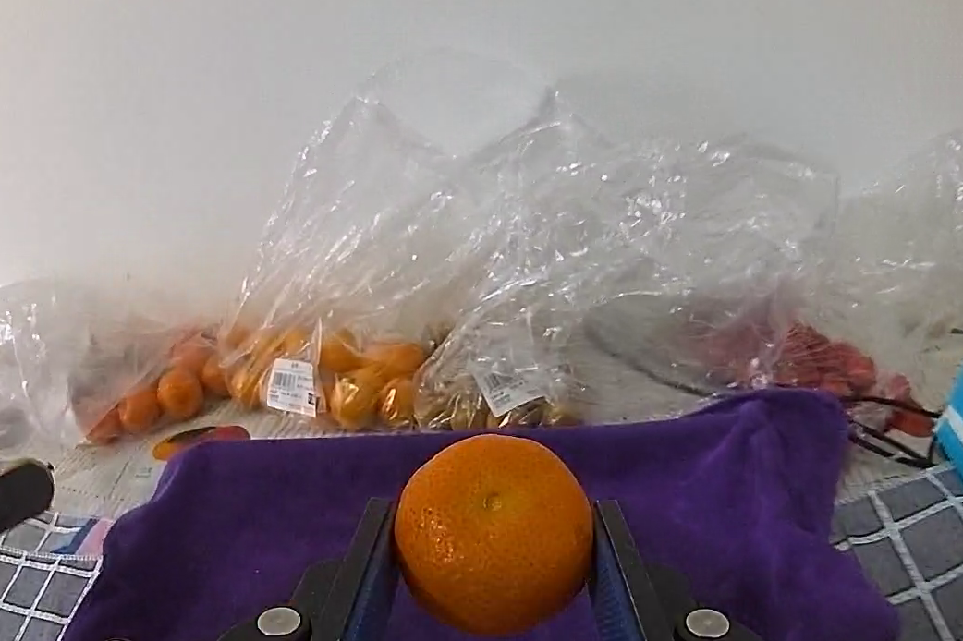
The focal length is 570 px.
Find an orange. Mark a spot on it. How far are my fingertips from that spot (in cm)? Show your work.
Where the fingertips would meet: at (497, 527), depth ≈ 12.9 cm
Orange: at (494, 526), depth ≈ 10.0 cm
Ahead = object depth - fingertip depth = 10.0 - 12.9 = -2.9 cm
Right of the fingertips ≈ -0.1 cm
Down from the fingertips ≈ -0.8 cm
Total distance = √(ahead² + right² + down²) = √((-2.9)² + (-0.1)² + (-0.8)²) = 3.0 cm
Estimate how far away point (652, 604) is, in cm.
8.0
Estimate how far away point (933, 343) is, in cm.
34.5
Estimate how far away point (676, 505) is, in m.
0.271
